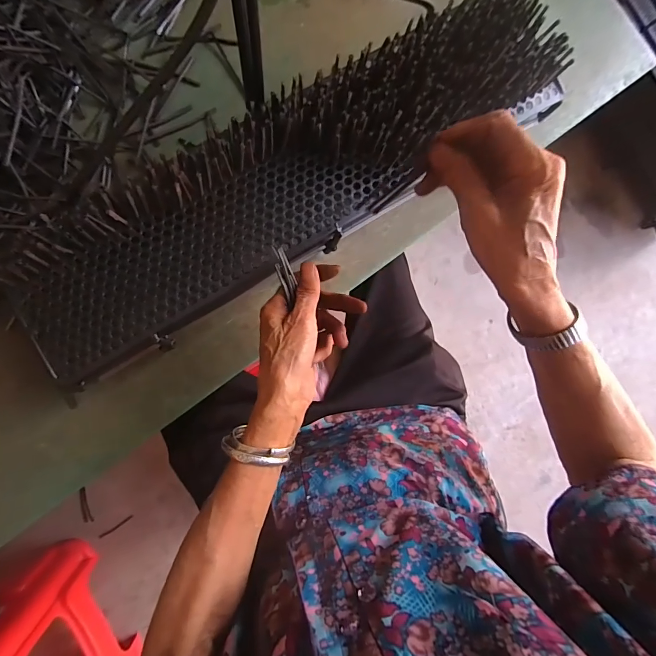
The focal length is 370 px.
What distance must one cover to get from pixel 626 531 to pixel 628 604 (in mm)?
48

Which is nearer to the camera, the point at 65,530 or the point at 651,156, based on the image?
the point at 65,530

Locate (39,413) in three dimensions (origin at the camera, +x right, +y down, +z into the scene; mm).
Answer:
(-327, 96, 390)

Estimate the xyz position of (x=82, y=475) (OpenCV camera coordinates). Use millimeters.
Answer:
(-285, 168, 403)

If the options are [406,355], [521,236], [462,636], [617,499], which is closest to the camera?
[462,636]

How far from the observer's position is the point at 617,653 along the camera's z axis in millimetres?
205

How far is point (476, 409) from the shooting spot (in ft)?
3.890

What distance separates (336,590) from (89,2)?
0.649 m

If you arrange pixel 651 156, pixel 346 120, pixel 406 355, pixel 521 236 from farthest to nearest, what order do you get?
1. pixel 651 156
2. pixel 406 355
3. pixel 346 120
4. pixel 521 236

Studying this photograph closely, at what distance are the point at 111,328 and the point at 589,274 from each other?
4.544ft

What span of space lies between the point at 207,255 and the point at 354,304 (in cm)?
15.2

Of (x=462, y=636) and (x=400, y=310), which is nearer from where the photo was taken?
(x=462, y=636)

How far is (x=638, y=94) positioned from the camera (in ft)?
3.396

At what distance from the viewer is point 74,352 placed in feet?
1.065

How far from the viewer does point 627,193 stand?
4.111ft

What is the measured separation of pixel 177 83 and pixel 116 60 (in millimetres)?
69

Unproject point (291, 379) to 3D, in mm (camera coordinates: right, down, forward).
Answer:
(-32, 41, 297)

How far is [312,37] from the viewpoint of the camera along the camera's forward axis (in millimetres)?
463

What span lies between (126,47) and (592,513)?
2.152 feet

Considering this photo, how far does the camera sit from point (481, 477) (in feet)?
1.458

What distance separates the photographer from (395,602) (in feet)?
0.801

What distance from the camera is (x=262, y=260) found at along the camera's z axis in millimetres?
355

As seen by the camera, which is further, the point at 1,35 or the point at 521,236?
the point at 1,35
